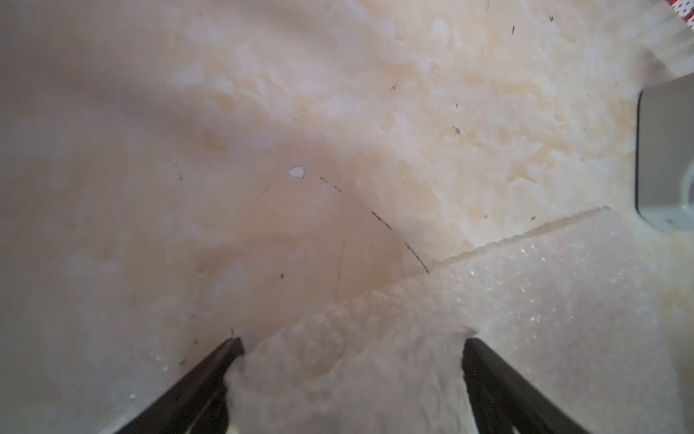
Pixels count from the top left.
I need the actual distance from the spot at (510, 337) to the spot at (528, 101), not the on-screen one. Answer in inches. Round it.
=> ~6 in.
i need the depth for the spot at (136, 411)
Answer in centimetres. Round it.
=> ~9 cm.
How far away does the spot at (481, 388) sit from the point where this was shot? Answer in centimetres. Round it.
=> ~8 cm.
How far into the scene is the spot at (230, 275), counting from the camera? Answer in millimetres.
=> ~99 mm.
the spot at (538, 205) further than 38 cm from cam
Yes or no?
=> No.
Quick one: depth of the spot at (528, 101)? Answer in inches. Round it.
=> ~7 in.
